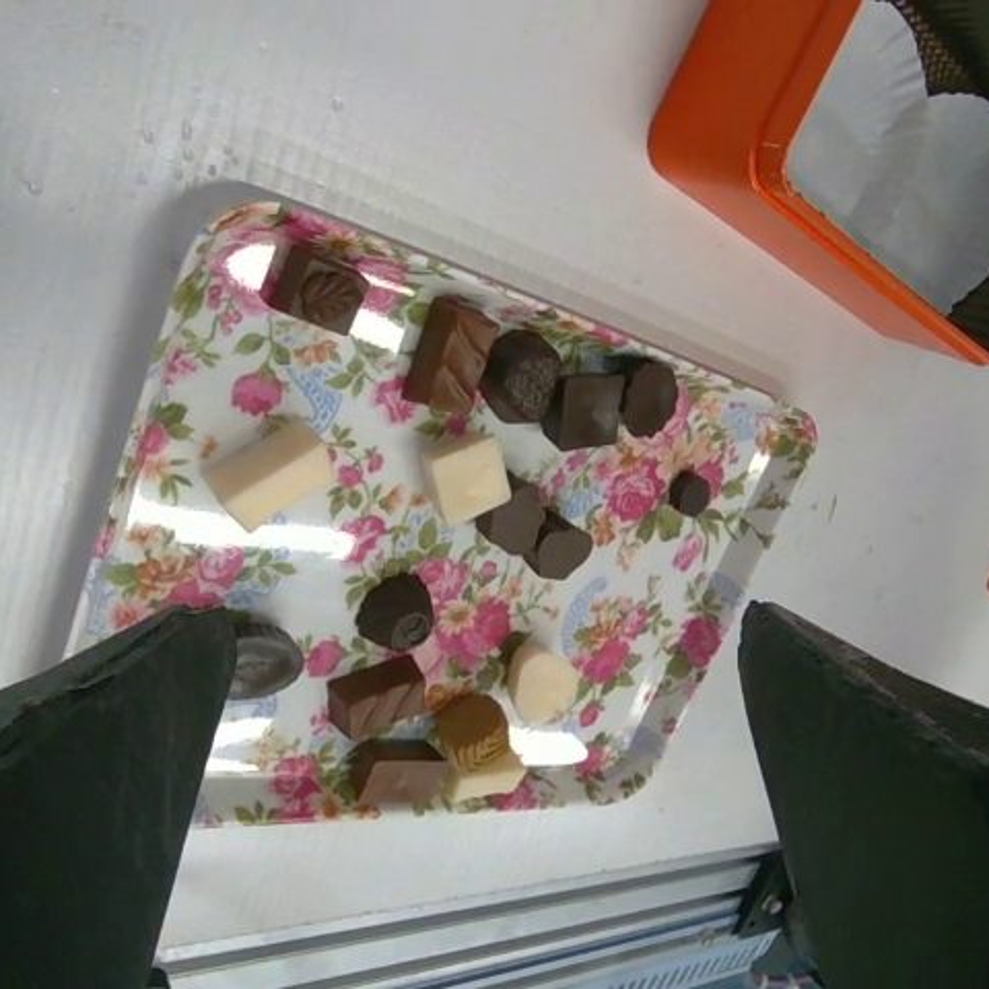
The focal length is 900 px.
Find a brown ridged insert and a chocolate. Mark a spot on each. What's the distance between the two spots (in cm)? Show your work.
Brown ridged insert: at (985, 50), depth ≈ 35.4 cm
Chocolate: at (458, 334), depth ≈ 29.1 cm
Gap across the image ≈ 24.5 cm
Depth gap = 35.4 - 29.1 = 6.3 cm
Distance = √(gap across the image² + depth gap²) = √(24.5² + 6.3²) = 25.3 cm
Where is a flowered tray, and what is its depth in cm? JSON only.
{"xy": [246, 365], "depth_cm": 27.2}
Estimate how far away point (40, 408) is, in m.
0.249
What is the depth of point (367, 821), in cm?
38.6
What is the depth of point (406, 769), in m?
0.359
